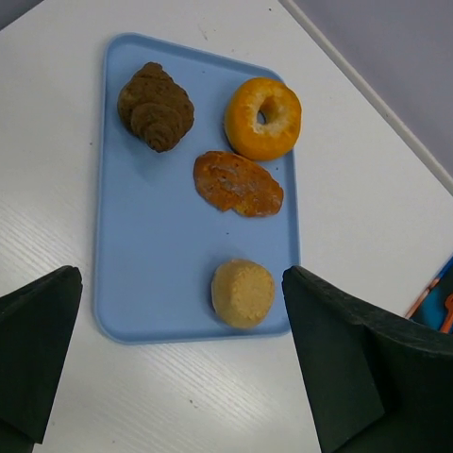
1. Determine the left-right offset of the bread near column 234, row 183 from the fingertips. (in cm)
4.5 cm to the right.
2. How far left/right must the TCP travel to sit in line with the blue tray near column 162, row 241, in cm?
2.6 cm to the left.
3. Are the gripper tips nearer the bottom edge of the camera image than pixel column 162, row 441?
No.
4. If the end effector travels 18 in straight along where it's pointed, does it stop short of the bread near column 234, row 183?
No.
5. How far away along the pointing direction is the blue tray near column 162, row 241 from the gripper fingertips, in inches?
5.4 in.
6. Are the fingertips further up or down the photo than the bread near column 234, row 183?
Down.
